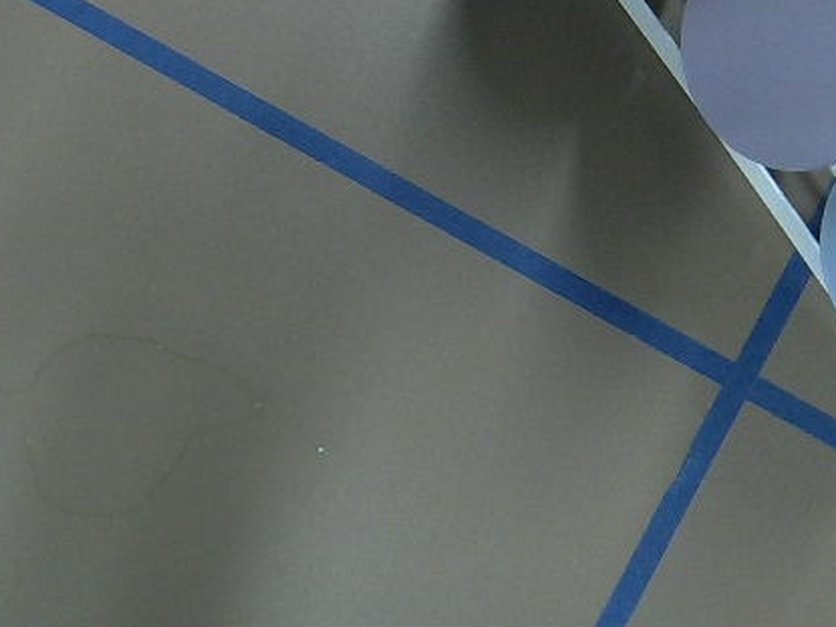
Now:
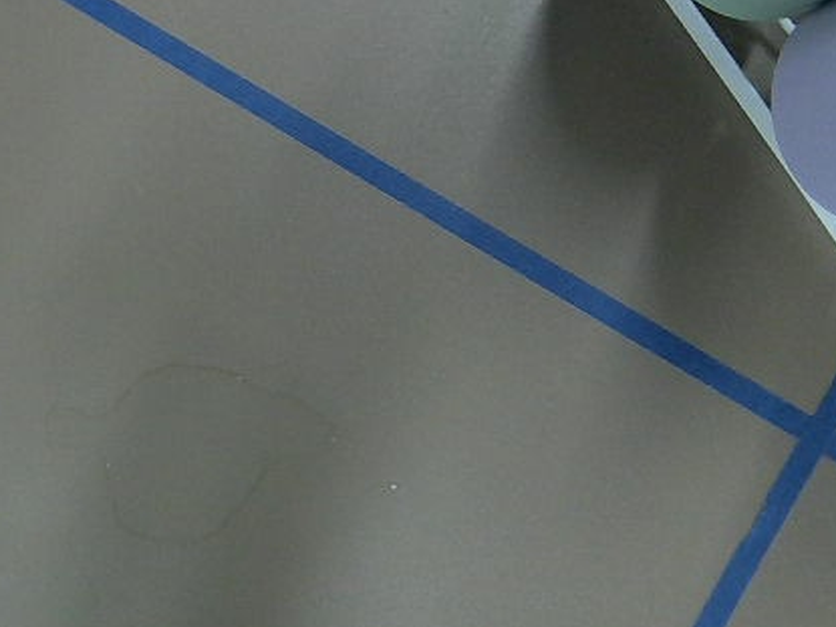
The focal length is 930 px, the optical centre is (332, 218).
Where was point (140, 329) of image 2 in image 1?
[56, 301]
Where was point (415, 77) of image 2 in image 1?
[332, 34]
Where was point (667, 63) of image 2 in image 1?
[584, 13]
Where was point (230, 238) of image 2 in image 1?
[147, 205]
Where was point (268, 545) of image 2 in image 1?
[197, 514]
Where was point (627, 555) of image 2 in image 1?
[556, 507]
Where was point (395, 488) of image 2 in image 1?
[323, 451]
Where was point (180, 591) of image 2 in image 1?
[107, 565]
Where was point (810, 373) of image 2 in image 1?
[732, 319]
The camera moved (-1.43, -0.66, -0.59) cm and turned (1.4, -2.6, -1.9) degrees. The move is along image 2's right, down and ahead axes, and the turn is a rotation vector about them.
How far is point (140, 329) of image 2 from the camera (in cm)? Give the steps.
Same point in image 1: (56, 301)
Lens distortion: small
Corrected for the turn = (56, 301) rotated by (-1.4, 2.6, 1.9) degrees = (98, 314)
Parallax in x = 98 - 140 = -42 px
Pixels from centre = 98 - 332 = -234 px
Depth = (focal length * move right - pixels from centre * move ahead) / parallax = (930 * (-1.43) - (-234) * (-0.59)) / (-42) = (-1329.9 - 138.06) / (-42) = -1467.96 / (-42) = 35.0 cm
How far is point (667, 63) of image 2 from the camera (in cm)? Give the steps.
Same point in image 1: (584, 13)
Lens distortion: small
Corrected for the turn = (584, 13) rotated by (-1.4, 2.6, 1.9) degrees = (635, 43)
Parallax in x = 635 - 667 = -32 px
Pixels from centre = 635 - 332 = 303 px
Depth = (focal length * move right - pixels from centre * move ahead) / parallax = (930 * (-1.43) - 303 * (-0.59)) / (-32) = (-1329.9 - (-178.77)) / (-32) = -1151.13 / (-32) = 36.0 cm
